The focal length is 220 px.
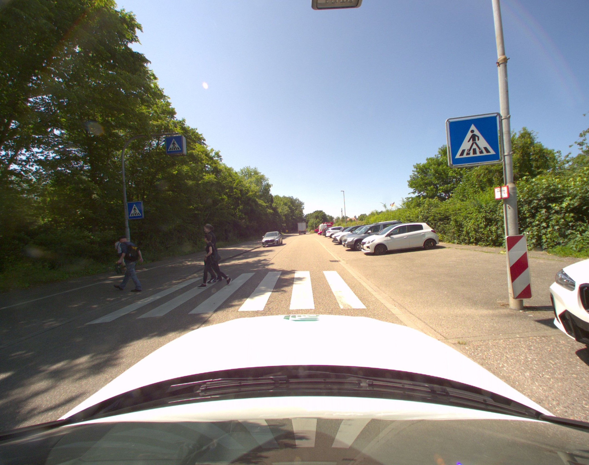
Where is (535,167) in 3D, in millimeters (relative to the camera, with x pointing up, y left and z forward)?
(3475, -13160, 12261)

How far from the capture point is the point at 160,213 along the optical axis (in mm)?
15821

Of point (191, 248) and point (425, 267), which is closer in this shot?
point (425, 267)

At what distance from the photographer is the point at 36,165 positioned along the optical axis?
699 cm

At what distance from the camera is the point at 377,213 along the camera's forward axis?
2885 cm

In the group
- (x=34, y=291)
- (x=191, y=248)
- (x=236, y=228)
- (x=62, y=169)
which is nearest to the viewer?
(x=34, y=291)

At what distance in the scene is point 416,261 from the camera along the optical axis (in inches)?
334

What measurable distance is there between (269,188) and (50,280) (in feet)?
191

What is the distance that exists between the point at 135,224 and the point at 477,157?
17.4 metres

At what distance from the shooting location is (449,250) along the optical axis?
10066mm

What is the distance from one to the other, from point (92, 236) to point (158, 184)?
8940 mm

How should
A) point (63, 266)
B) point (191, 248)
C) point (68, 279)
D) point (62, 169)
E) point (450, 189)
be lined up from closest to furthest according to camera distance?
point (62, 169)
point (68, 279)
point (63, 266)
point (191, 248)
point (450, 189)

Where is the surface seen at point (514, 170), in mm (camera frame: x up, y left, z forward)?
(3216, -11589, 11838)

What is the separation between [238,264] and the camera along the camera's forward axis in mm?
11249

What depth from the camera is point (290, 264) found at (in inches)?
388

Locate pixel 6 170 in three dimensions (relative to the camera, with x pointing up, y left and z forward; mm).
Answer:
(1872, 9125, 6876)

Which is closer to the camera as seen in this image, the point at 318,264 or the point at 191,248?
the point at 318,264

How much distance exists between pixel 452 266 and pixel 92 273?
46.2 ft

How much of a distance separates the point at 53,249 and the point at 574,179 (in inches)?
762

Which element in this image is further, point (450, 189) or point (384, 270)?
point (450, 189)

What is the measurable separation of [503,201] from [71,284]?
16.9 meters

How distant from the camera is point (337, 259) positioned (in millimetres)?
11364

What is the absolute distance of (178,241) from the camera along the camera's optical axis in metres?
18.1
